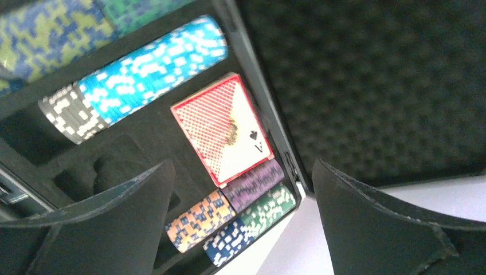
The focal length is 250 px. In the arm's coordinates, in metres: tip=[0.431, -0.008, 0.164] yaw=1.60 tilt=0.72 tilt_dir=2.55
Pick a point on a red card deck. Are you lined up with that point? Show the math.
Red card deck: at (220, 126)
Going straight down, the gripper lands at: (199, 128)
Gap right in the picture: about 0.021 m
Gap up in the picture: about -0.001 m
Picture right, in the arm's axes = (cos(yaw), sin(yaw)) = (cos(1.60), sin(1.60)) = (-0.029, 1.000)
Picture up, in the arm's axes = (-sin(yaw), cos(yaw)) = (-1.000, -0.029)
Move = gap right * picture right + gap up * picture up = 0.021 * (-0.029, 1.000) + (-0.001) * (-1.000, -0.029) = (0.000, 0.021) m
New position = tip + move = (0.431, -0.008) + (0.000, 0.021) = (0.431, 0.013) m
Distance to move = sqrt(0.000^2 + 0.021^2) = 0.021 m
Lined up (within 0.02 m)? 0.021 >= 0.02, so no
